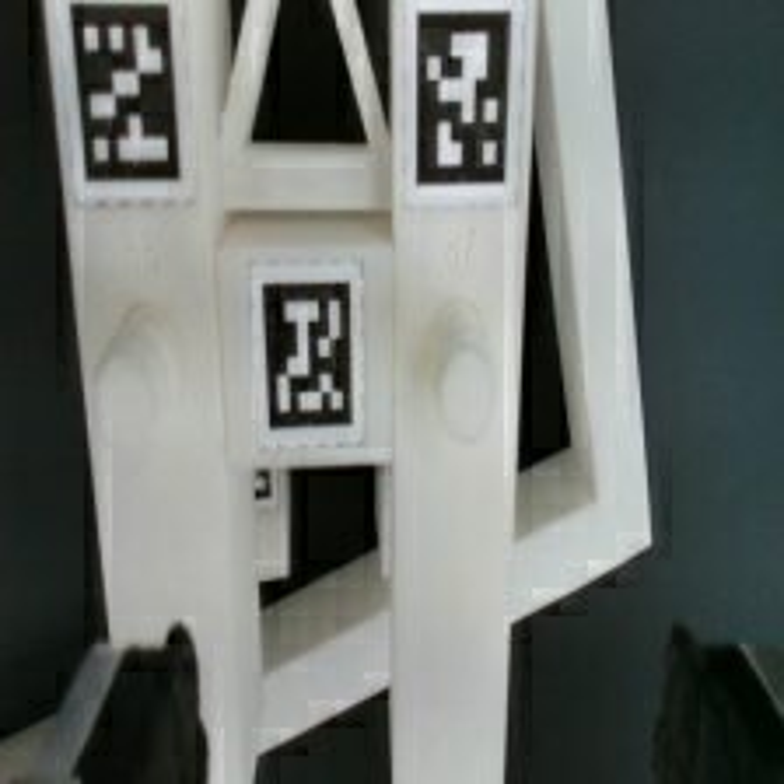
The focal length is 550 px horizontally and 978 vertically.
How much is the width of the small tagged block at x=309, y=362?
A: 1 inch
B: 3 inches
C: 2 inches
A
